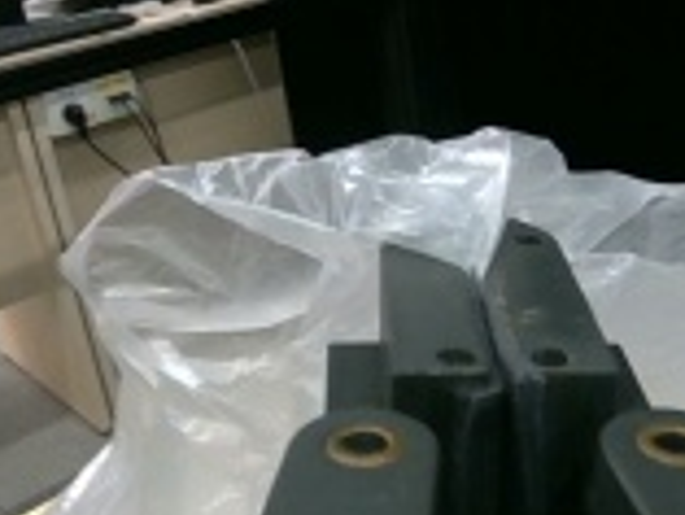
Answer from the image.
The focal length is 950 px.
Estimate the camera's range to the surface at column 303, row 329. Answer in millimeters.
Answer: 147mm.
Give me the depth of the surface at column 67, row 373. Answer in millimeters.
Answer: 1976mm.
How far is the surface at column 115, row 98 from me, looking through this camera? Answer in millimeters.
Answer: 1716mm.
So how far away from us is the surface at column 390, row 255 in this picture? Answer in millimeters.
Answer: 118mm.
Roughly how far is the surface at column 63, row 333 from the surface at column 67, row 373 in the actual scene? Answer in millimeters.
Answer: 122mm.
